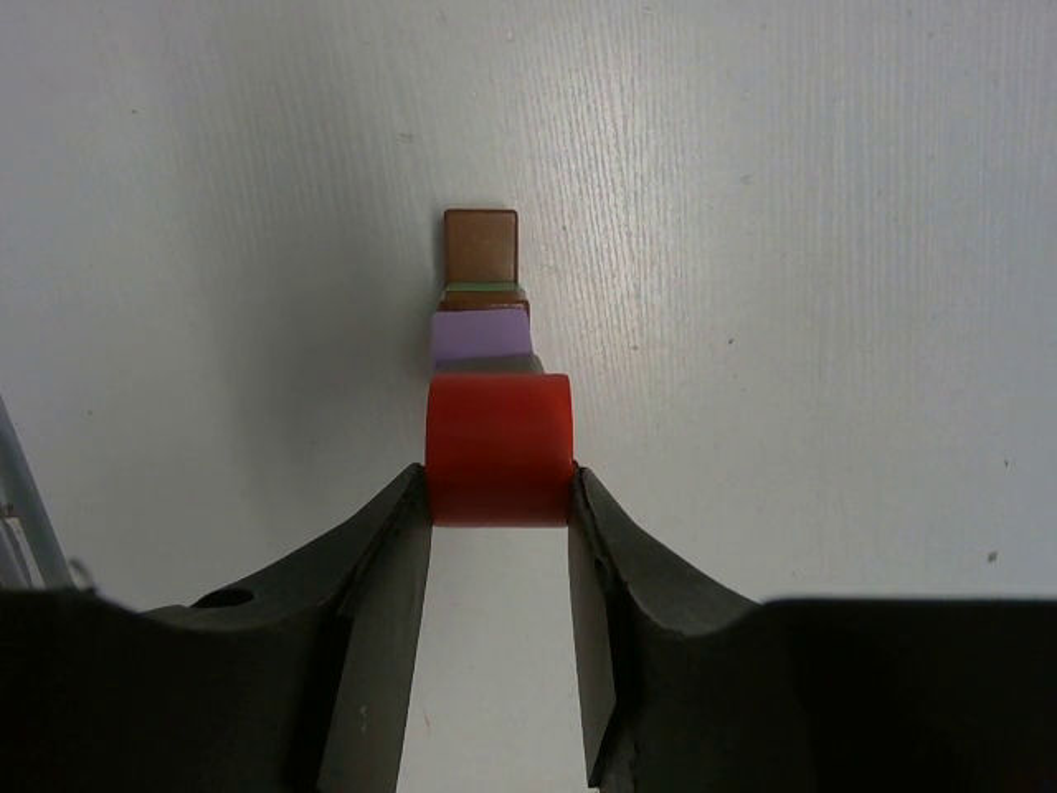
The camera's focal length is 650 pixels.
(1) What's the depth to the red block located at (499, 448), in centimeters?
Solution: approx. 13.8 centimeters
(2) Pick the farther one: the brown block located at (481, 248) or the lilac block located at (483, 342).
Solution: the brown block
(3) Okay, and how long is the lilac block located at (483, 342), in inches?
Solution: approx. 1.2 inches
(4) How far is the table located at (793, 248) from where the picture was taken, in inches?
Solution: approx. 11.8 inches
